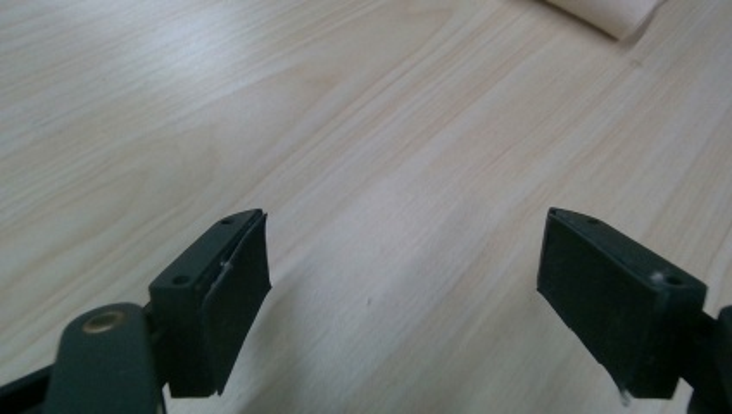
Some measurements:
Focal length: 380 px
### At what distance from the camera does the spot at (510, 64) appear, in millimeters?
about 174 mm

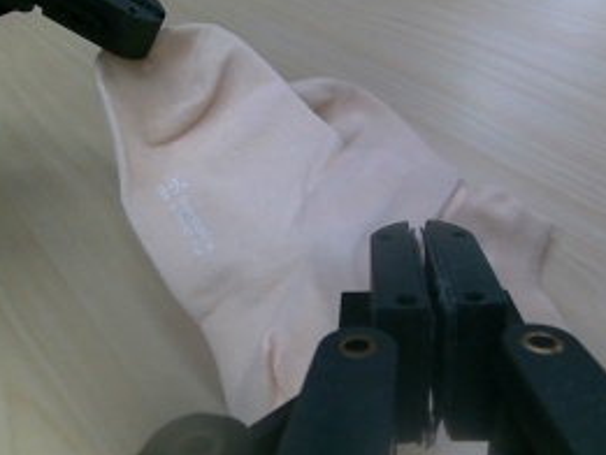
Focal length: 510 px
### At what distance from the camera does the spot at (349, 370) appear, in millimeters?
about 65 mm

